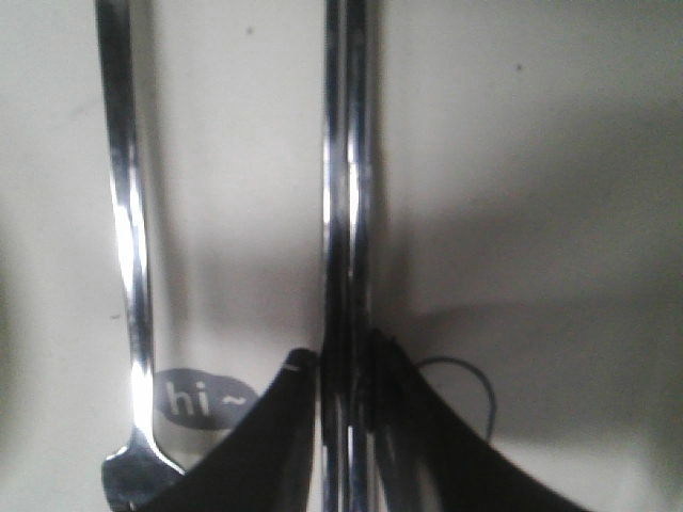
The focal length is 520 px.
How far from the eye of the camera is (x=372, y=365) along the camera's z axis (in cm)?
11.8

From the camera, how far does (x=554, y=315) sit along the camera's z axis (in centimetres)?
11.4

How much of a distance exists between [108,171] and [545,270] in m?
0.100

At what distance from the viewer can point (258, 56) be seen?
4.29 inches

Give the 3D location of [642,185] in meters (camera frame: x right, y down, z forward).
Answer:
(0.059, -0.011, 0.103)

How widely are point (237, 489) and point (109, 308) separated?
8.3cm

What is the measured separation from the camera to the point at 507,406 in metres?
0.122

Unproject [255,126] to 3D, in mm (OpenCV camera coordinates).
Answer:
(-18, -25, 113)

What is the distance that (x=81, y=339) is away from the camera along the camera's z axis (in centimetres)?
13.8

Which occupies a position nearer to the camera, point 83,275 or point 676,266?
point 676,266

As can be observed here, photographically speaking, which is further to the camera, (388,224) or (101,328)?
(101,328)

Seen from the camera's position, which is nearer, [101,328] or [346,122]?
[346,122]

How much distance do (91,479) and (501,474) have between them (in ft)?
0.425

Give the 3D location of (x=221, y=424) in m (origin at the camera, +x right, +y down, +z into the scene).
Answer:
(-0.031, 0.047, 0.138)

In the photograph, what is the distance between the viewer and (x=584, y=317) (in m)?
0.113

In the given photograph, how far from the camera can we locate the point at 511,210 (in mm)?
109

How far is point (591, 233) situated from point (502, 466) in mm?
58

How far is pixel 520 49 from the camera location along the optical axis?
0.328 feet

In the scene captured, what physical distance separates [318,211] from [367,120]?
2.3 cm

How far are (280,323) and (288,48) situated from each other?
6.2cm

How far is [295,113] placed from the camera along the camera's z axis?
0.365 ft
